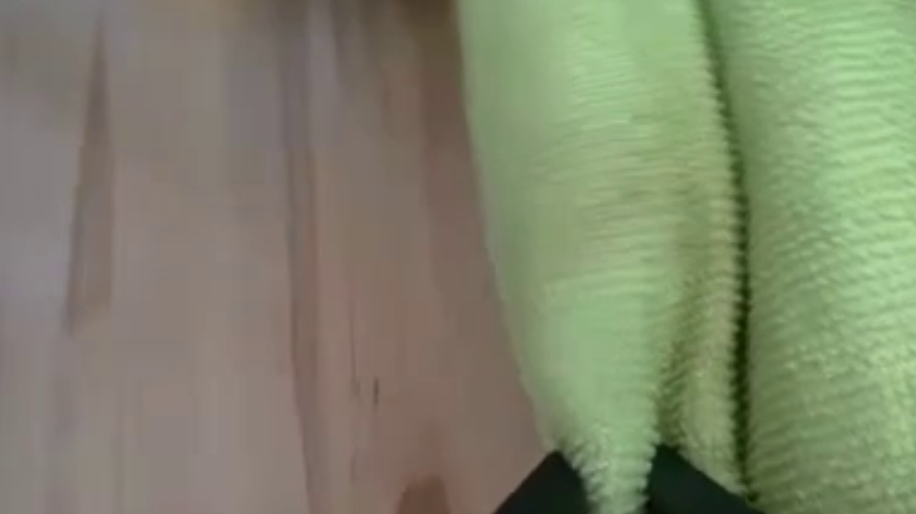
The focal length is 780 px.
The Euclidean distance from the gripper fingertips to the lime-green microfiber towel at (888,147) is 6 cm.
